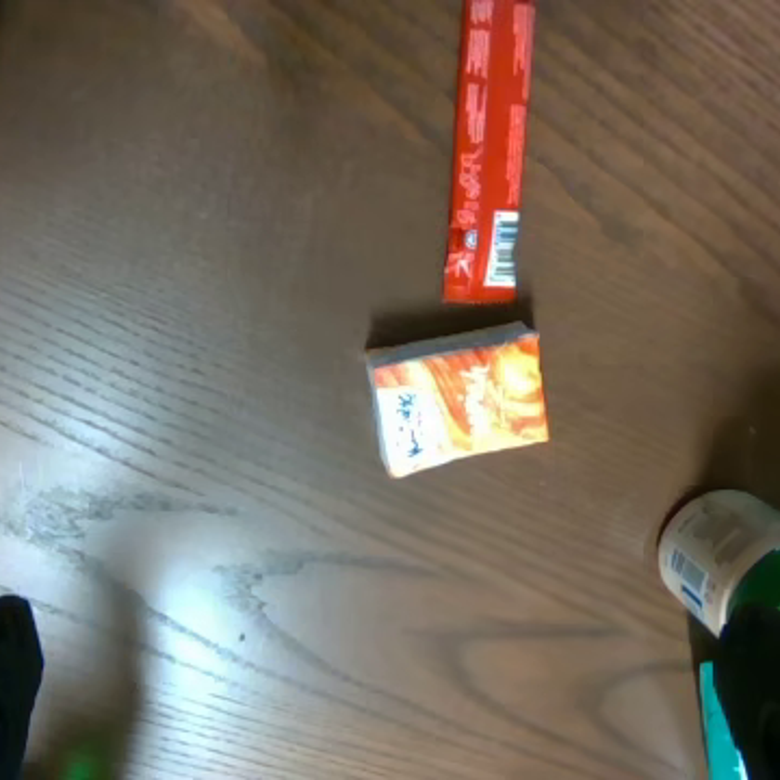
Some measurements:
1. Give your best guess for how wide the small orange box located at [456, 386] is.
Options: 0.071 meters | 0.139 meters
0.071 meters
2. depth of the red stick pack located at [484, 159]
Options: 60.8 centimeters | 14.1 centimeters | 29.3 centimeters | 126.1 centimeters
29.3 centimeters
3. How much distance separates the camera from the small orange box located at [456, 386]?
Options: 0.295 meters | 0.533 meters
0.295 meters
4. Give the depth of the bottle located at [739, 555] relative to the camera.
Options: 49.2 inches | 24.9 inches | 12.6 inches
12.6 inches
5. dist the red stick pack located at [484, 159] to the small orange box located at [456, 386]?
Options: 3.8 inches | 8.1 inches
3.8 inches
